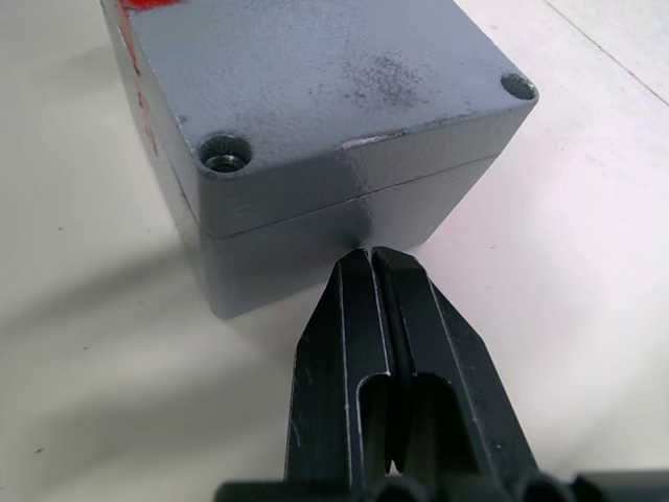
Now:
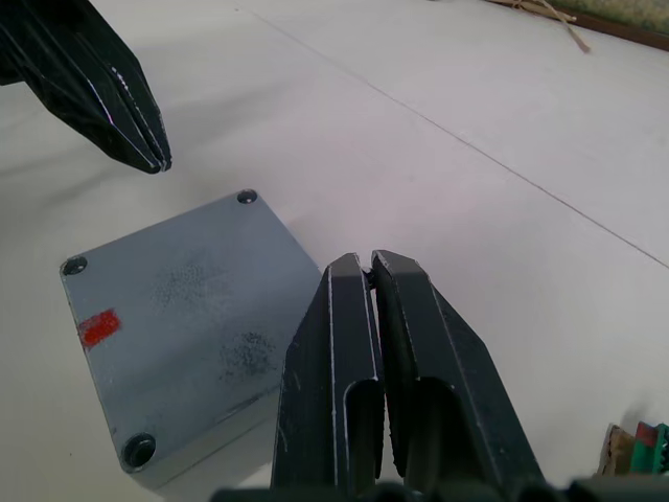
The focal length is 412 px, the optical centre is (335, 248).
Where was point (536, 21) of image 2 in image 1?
out of view
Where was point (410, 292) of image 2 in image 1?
on the gripper
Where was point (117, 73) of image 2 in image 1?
out of view
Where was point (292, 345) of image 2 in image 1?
on the gripper
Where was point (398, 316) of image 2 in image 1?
on the gripper
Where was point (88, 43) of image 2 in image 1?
out of view
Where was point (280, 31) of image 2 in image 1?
out of view
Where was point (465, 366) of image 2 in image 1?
on the gripper
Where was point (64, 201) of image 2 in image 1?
out of view
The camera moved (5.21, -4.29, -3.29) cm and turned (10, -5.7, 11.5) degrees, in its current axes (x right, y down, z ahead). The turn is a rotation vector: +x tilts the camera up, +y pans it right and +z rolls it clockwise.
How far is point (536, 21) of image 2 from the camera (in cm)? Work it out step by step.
Match in image 1: out of view, so can't triangulate
Depth ≈ 43.8 cm
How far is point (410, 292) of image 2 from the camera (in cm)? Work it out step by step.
Match in image 1: it moves with the camera, so can't triangulate
Depth ≈ 7.5 cm
